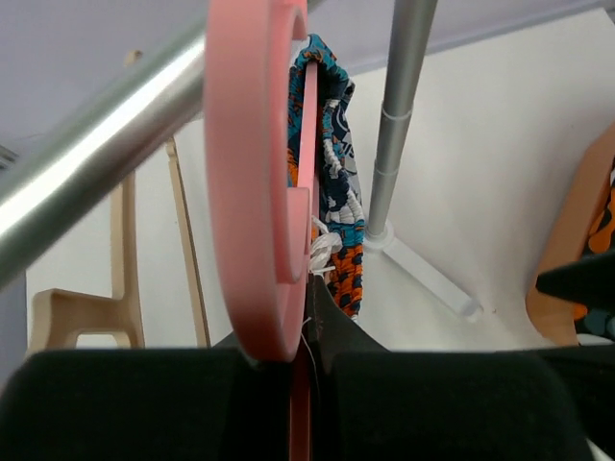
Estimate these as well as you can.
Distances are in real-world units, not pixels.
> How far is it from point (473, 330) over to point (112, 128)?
About 55.6 centimetres.
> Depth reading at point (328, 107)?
About 20.4 centimetres.
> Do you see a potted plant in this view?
No.
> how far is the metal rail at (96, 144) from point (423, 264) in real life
About 52.4 centimetres.
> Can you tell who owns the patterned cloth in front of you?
No, I can't tell from the photo.
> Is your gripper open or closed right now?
Closed, on a pink object.
